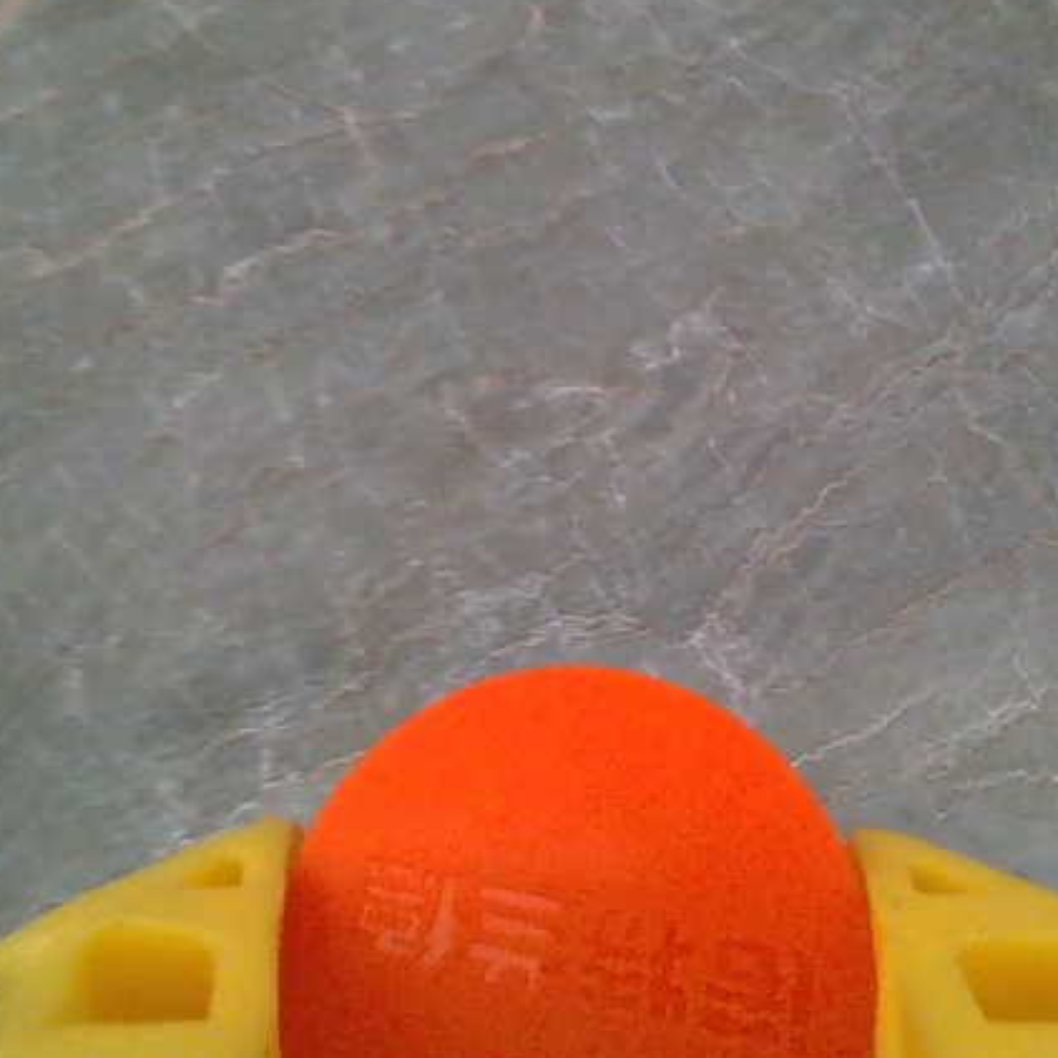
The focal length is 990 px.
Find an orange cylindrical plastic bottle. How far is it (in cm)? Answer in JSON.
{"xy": [576, 905], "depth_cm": 7.4}
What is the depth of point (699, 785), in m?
0.08
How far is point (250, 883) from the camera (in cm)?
7.6
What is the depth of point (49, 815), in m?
0.26
